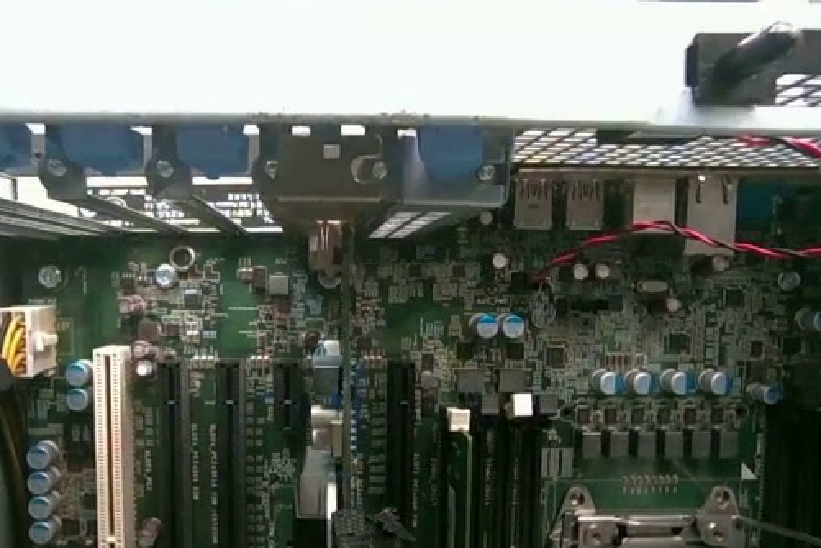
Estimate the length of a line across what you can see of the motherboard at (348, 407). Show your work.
Real size ≈ 27.4 cm
Edges: (27, 394), (764, 424)
Apparent size = √((764 - 27)² + (424 - 394)²) = 738 px
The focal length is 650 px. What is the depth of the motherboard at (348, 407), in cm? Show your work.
Depth = focal length · real size / apparent size = 650 · 27.4 / 738 = 24.1 cm
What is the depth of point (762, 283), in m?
0.24
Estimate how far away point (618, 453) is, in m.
0.24
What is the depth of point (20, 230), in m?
0.19
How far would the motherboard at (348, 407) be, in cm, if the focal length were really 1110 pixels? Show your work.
Depth = focal length · real size / apparent size = 1110 · 27.4 / 738 = 41.2 cm
